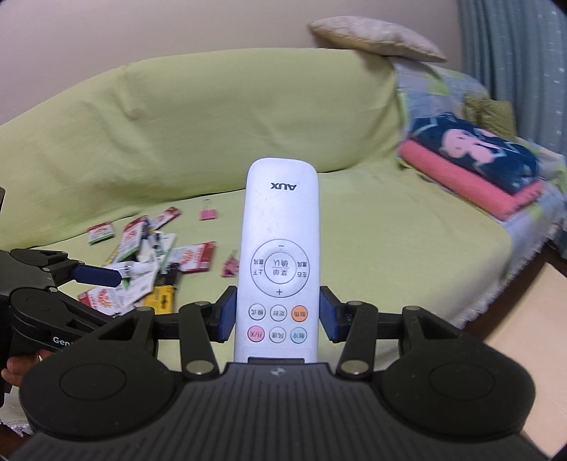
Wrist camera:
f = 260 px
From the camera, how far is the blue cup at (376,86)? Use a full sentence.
I can't spot any blue cup.

Pixel (288,83) is how far from the camera? Use a full sentence.
Relative to the camera, pixel (288,83) sits at a depth of 0.655 meters.

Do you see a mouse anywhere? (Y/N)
N

Can you see a white remote? (Y/N)
Y

